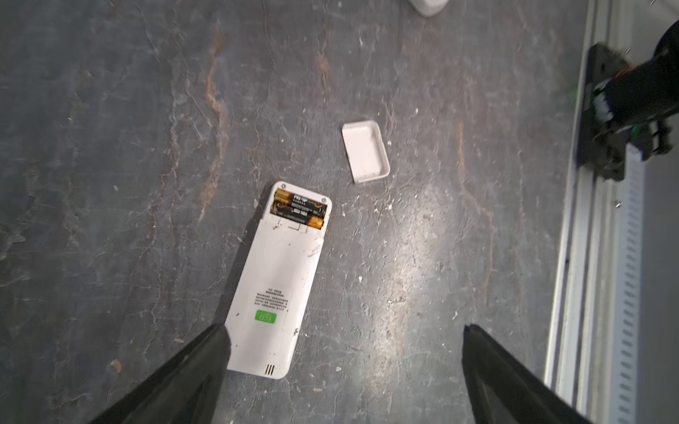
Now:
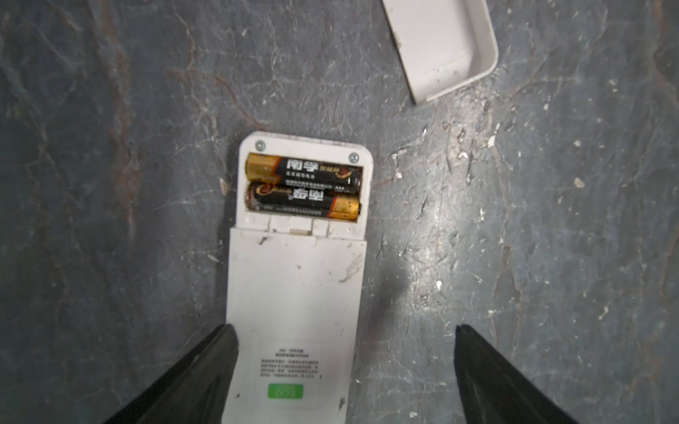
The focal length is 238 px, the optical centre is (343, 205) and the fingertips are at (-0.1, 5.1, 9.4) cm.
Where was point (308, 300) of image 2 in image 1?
[290, 262]
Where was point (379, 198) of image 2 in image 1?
[333, 224]
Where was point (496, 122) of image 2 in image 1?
[392, 199]
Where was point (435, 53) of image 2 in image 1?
[364, 164]
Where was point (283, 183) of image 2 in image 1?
[290, 204]
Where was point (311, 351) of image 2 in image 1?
[285, 293]
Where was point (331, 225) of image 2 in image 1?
[308, 228]
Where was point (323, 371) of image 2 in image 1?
[289, 307]
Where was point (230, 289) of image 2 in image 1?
[251, 250]
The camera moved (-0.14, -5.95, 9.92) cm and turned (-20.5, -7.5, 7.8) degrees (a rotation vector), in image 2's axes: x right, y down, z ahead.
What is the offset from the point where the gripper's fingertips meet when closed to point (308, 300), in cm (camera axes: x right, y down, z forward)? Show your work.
Same point in image 1: (290, 262)
Lens distortion: small
Without the rotation = (290, 262) rotated by (20.5, 7.5, -7.8) degrees = (325, 180)
Disparity in y = 180 - 300 = -120 px
Pixels from centre = 180 - 205 = -25 px
Depth = (focal length × move down - pixels from centre × move ahead) / disparity = (238 × (-5.95) - (-25) × 9.92) / (-120) = (-1416.1 - (-248)) / (-120) = -1168.1 / (-120) = 9.7 cm
Right of the camera ≈ -1.4 cm
Down from the camera ≈ 3.7 cm
From the fingertips = (right, down, depth) - fingertips = (-1.4, 3.7, 9.7) - (-0.1, 5.1, 9.4) = (-1.3, -1.4, 0.3) cm
Between the fingers? maybe
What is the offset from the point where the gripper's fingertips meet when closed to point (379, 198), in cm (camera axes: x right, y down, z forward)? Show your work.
Same point in image 1: (333, 224)
Lens distortion: small
Without the rotation = (333, 224) rotated by (20.5, 7.5, -7.8) degrees = (361, 136)
Disparity in y = 136 - 198 = -62 px
Pixels from centre = 136 - 205 = -69 px
Depth = (focal length × move down - pixels from centre × move ahead) / disparity = (238 × (-5.95) - (-69) × 9.92) / (-62) = (-1416.1 - (-684.48)) / (-62) = -731.62 / (-62) = 11.8 cm
Right of the camera = (x - centre x) × depth / focal length = (379 - 343) × 11.8 / 238 = 1.8 cm
Down from the camera = (y - centre y) × depth / focal length = (198 - 205) × 11.8 / 238 = -0.3 cm
From the fingertips = (right, down, depth) - fingertips = (1.8, -0.3, 11.8) - (-0.1, 5.1, 9.4) = (1.9, -5.4, 2.4) cm
Between the fingers? no
